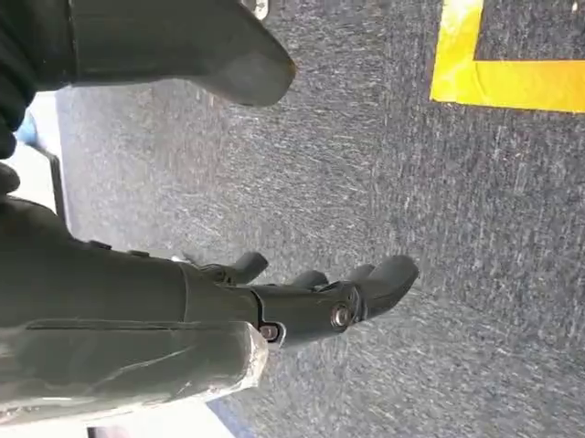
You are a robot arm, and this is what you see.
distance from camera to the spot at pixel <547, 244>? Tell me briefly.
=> The depth of the spot at pixel <547, 244> is 48.6 cm.
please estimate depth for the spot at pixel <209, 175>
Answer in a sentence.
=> From the lens, the spot at pixel <209, 175> is about 107.0 cm away.
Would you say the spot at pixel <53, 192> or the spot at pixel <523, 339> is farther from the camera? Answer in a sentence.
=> Between the spot at pixel <523, 339> and the spot at pixel <53, 192>, the one that lies farther from the camera is the spot at pixel <53, 192>.
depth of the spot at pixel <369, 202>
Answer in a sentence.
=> From the lens, the spot at pixel <369, 202> is about 68.3 cm away.
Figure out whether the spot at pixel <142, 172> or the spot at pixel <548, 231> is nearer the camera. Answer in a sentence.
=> For the spot at pixel <548, 231> versus the spot at pixel <142, 172>, closer to the camera is the spot at pixel <548, 231>.
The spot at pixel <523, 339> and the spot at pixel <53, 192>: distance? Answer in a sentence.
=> Between the spot at pixel <523, 339> and the spot at pixel <53, 192>, the distance is 234.1 cm.
